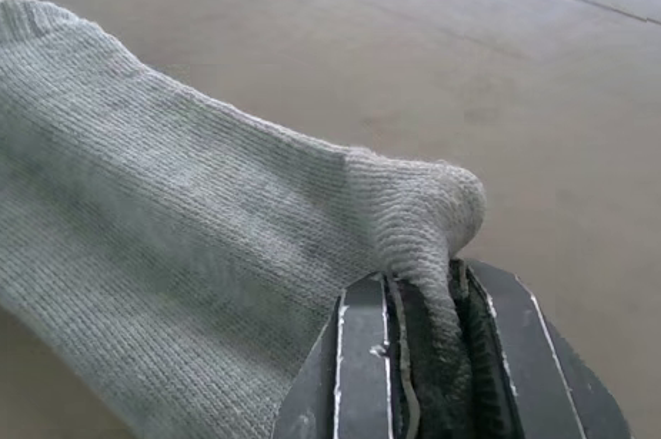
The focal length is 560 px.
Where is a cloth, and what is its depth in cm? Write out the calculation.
Location: (177, 238)
Opposite edges: (109, 404), (229, 107)
Apparent size = √((229 - 109)² + (404 - 107)²) = 320 px
Real size ≈ 7.0 cm
Depth = focal length · real size / apparent size = 560 · 7.0 / 320 = 12.2 cm
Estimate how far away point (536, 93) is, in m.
0.167
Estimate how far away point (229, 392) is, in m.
0.101
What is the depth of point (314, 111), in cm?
17.7
